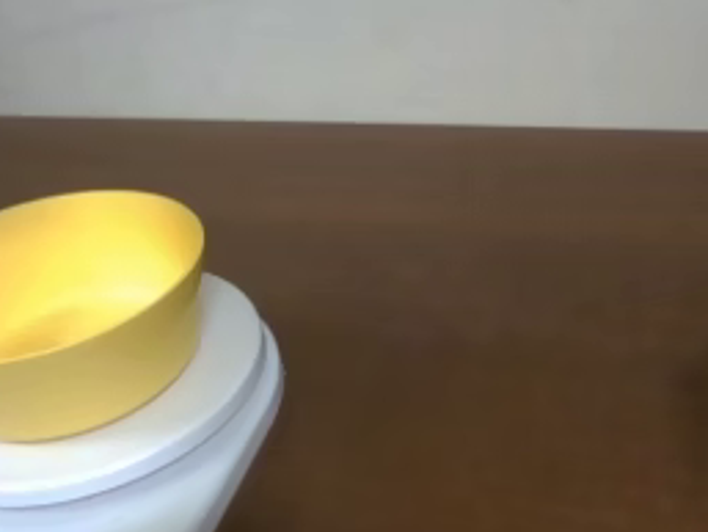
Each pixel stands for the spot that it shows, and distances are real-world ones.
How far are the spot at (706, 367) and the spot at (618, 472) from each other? about 0.077 m
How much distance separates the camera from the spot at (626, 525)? about 0.312 m
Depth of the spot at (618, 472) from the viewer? about 0.333 m
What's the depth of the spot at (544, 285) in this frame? about 0.449 m
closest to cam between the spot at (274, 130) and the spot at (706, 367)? the spot at (706, 367)
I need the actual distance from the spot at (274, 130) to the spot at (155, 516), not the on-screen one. about 0.394 m
